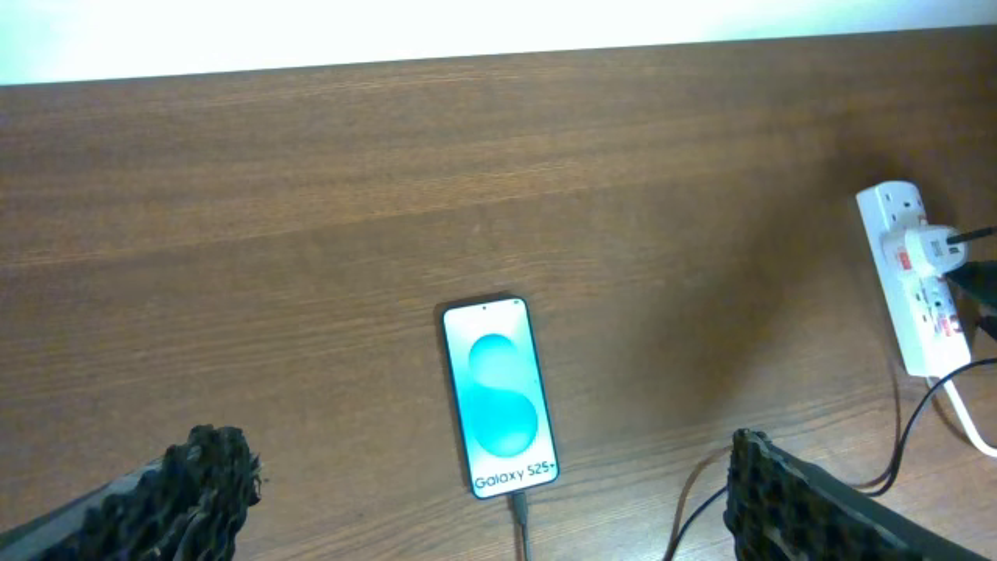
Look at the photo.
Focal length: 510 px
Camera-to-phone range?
About 42.5 centimeters.
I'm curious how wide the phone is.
About 7.3 centimeters.
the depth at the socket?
About 53.5 centimeters.
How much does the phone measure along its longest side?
About 15.5 centimeters.
